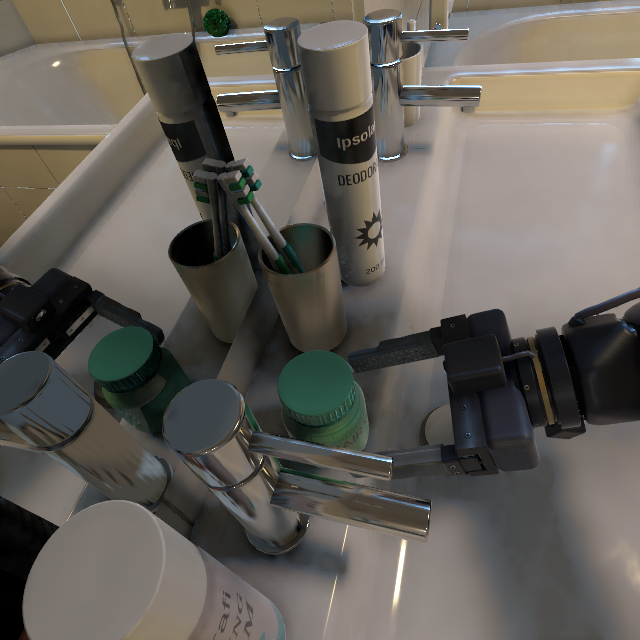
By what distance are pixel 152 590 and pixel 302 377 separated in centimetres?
20.5

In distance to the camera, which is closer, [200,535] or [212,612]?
[212,612]

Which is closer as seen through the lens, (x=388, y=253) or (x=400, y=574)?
(x=400, y=574)

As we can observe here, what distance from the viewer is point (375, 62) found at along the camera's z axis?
0.571 m

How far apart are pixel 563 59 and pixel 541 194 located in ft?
4.318

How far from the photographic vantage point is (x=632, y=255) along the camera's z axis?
22.61 inches

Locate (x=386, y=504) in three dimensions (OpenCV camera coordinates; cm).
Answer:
(4.0, 11.1, 28.5)

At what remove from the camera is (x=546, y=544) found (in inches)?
15.55

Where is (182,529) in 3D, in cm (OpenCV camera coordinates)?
(-10.8, 16.4, 37.3)

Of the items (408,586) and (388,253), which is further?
(388,253)

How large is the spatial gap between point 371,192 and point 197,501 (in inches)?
12.14

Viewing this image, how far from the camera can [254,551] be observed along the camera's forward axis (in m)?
0.368

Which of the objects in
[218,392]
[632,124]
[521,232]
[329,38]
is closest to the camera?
[218,392]

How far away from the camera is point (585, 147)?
721 millimetres

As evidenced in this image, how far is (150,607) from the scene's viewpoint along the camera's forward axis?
162mm

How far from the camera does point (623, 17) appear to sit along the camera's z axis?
152.3 cm

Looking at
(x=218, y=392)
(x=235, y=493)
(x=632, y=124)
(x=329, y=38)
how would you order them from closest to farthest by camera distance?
(x=218, y=392) < (x=235, y=493) < (x=329, y=38) < (x=632, y=124)

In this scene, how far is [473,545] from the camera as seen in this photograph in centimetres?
40.3

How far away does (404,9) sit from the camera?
1.060 metres

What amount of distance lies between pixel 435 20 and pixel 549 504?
0.950 meters

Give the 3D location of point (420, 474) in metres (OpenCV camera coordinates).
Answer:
(0.072, 0.110, 0.338)

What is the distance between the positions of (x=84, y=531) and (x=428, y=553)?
0.311 metres

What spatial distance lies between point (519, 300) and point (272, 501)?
1.292ft
